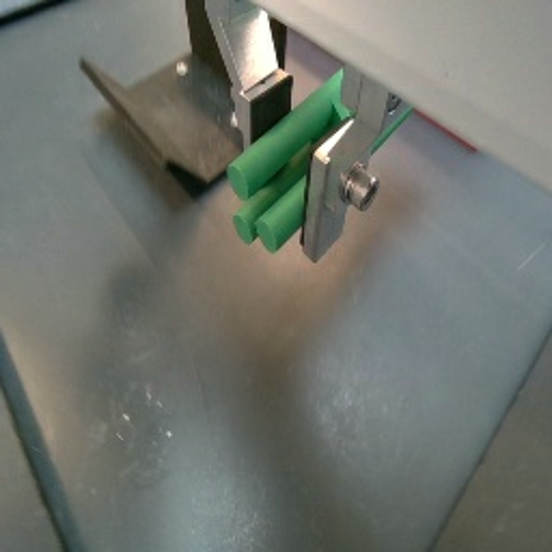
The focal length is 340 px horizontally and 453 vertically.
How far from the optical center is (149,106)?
11.02 inches

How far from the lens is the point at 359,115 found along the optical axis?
0.102m

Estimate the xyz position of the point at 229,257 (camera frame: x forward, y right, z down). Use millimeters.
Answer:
(221, -26, -10)

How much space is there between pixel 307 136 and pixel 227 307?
0.314 feet

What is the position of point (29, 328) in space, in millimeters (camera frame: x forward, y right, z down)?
(196, -141, 22)

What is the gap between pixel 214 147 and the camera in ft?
0.846

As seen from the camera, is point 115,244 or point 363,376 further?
point 115,244

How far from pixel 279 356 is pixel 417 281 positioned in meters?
0.097

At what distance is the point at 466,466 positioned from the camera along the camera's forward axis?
165 mm

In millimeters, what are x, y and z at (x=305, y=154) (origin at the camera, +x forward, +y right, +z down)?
(140, 15, -39)

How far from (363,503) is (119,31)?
15.35 inches

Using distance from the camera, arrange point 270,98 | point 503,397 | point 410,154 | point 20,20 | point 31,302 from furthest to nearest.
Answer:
point 20,20 > point 410,154 > point 31,302 > point 503,397 > point 270,98

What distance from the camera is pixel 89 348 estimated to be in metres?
0.191

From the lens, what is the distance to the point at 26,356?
0.618 ft

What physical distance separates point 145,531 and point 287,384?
0.085m

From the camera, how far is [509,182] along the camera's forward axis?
255 millimetres

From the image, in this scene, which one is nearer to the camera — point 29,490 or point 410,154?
point 29,490

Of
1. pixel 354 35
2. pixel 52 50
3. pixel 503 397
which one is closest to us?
pixel 354 35

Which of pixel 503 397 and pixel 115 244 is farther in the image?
pixel 115 244

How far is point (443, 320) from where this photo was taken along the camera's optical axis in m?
0.201

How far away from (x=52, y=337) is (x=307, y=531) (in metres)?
0.160

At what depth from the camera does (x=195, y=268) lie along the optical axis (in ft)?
0.711

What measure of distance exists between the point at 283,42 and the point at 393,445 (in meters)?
0.202
